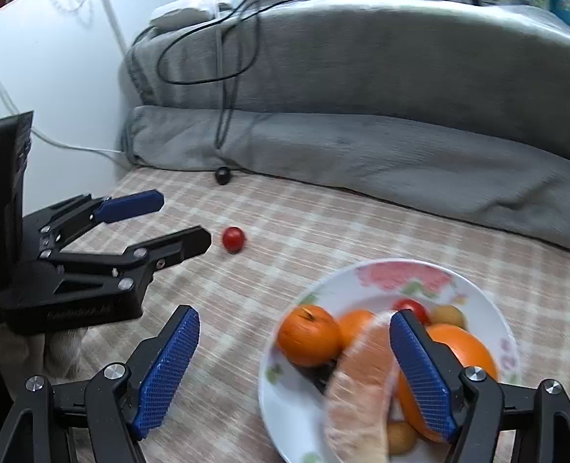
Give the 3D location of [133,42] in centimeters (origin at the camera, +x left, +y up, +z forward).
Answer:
(26.9, 33.3, 40.6)

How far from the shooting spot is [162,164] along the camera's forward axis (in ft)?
1.479

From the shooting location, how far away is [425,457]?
0.132m

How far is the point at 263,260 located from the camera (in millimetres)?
294

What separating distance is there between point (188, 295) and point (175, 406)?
0.364 ft

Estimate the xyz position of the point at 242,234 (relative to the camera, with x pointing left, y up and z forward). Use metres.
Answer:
(0.043, -0.003, 0.302)

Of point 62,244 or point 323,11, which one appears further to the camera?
point 323,11

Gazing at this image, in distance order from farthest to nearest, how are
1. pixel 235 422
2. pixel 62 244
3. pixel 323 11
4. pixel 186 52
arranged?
pixel 186 52 → pixel 323 11 → pixel 235 422 → pixel 62 244

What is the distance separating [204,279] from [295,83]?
0.796 ft

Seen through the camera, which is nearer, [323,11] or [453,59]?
[453,59]

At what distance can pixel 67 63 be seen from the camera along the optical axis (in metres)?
0.331

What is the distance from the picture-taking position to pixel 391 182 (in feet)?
0.967

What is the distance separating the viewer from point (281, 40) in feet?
0.940

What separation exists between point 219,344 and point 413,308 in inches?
6.30

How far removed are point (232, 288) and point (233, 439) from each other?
0.140m

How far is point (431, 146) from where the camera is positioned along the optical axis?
26.8 cm

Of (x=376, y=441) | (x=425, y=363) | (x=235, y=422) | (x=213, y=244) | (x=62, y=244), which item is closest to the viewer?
(x=425, y=363)

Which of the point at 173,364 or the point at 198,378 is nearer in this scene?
the point at 173,364

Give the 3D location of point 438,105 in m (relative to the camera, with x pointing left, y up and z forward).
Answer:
(-0.154, 0.127, 0.256)

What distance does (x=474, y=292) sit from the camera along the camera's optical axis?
18.9 cm

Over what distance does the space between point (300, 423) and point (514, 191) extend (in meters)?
0.275

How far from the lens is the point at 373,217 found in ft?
0.988

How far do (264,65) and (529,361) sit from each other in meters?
0.407
